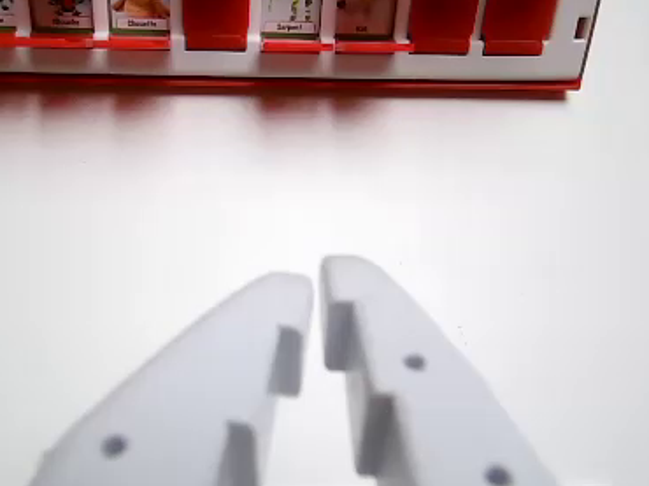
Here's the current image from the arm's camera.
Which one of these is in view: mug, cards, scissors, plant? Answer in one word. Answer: Cards
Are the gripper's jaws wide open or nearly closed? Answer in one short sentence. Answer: The gripper's jaws are nearly closed.
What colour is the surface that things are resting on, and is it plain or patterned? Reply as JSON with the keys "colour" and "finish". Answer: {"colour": "white", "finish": "plain"}
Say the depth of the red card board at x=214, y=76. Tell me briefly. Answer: Roughly 25 cm.
